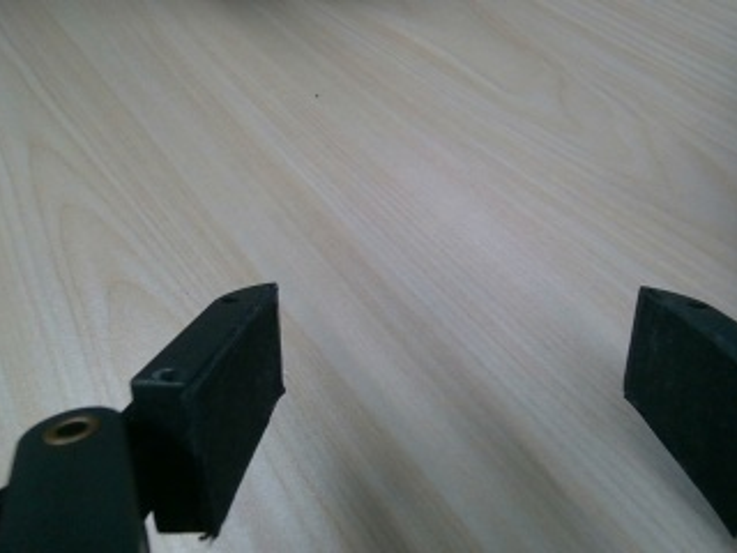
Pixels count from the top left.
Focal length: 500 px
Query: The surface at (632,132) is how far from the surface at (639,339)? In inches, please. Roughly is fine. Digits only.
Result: 5
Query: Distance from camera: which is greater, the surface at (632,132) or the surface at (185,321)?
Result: surface at (632,132)
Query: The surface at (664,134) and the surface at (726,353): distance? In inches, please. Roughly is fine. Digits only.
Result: 6
